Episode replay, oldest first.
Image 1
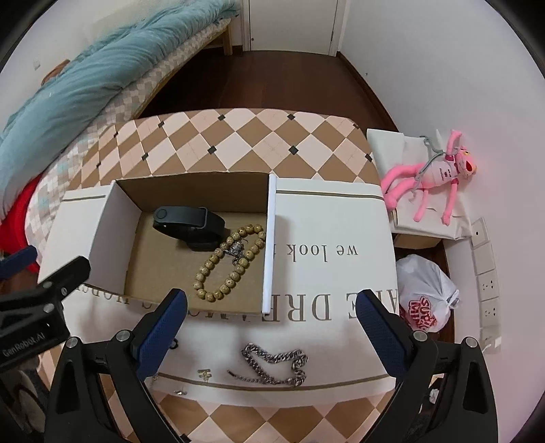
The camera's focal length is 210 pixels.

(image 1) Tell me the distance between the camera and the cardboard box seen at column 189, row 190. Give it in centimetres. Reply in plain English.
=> About 20.4 cm.
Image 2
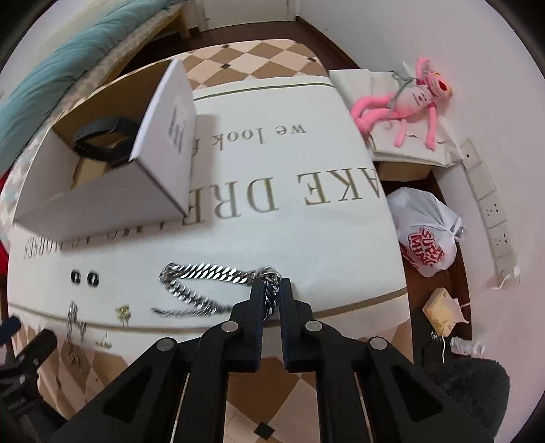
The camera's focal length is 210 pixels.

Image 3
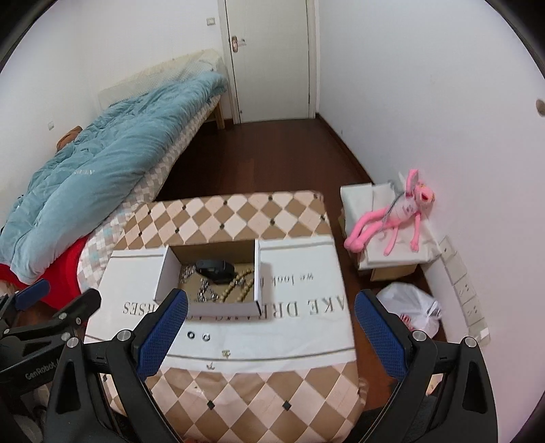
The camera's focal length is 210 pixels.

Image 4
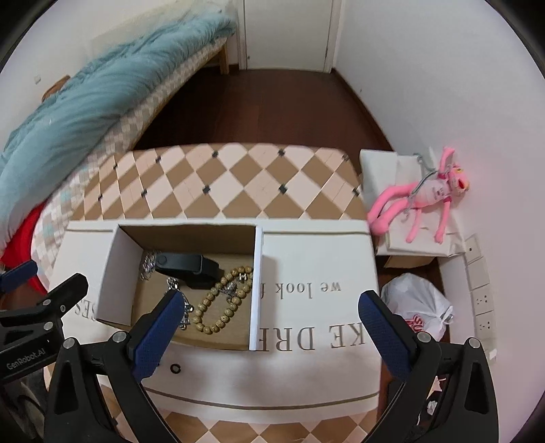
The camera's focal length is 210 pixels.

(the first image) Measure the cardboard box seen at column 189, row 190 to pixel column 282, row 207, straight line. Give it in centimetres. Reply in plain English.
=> 10.8 cm or so.
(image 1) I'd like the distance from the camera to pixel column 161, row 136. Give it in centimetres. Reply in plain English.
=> It's roughly 30.4 cm from the lens.
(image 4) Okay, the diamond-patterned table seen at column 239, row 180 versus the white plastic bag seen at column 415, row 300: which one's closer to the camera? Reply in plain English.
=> The diamond-patterned table, by the look of it.
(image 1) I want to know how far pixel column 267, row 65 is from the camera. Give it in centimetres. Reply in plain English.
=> About 131.0 cm.
